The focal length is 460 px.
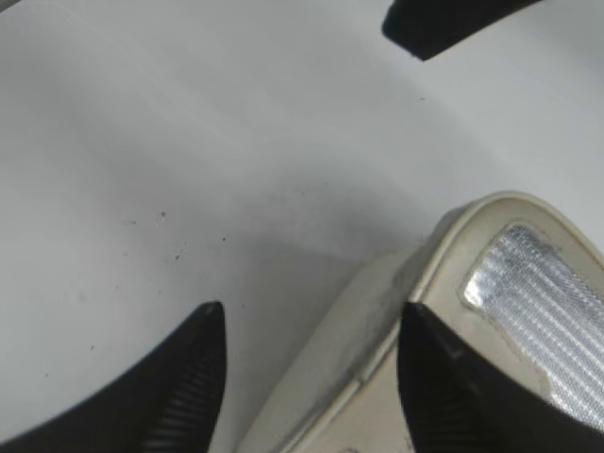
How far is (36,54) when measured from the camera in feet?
1.10

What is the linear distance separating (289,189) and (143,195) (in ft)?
0.33

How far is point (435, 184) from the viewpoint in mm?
356

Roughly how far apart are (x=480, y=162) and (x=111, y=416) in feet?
1.15

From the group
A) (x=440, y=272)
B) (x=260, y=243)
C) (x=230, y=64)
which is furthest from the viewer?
(x=230, y=64)

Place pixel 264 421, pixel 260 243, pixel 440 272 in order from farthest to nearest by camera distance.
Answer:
pixel 260 243, pixel 264 421, pixel 440 272

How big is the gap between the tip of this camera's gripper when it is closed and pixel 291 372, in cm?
18.9

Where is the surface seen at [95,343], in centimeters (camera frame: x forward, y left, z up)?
(28.5, 12.6, -8.1)

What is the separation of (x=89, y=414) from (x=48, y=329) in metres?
0.25

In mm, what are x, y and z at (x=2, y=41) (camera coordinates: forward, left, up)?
(334, 214, 121)

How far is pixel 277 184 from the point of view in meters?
0.34

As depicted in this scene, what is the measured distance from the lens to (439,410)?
0.296 ft

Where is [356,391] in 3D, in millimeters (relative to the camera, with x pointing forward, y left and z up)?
(159, -19, -62)

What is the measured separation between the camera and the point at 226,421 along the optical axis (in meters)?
0.28

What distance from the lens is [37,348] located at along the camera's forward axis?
11.00 inches

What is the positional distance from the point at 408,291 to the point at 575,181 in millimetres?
274

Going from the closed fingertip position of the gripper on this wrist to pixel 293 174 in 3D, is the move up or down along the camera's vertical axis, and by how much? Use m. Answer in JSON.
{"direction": "up", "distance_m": 0.062}

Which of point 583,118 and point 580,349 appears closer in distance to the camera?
point 580,349

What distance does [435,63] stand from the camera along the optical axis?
1.273 ft

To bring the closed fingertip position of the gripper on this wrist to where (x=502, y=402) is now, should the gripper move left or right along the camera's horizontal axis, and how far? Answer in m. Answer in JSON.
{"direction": "right", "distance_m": 0.029}

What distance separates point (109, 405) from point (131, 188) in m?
0.26

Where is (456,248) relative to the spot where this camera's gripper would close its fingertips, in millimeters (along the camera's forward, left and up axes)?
(64, -58, 20)

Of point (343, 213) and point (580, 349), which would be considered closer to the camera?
point (580, 349)

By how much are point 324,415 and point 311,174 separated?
0.685 feet

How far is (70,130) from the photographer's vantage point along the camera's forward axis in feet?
1.06

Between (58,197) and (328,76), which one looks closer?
(58,197)

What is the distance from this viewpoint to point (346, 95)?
366 millimetres
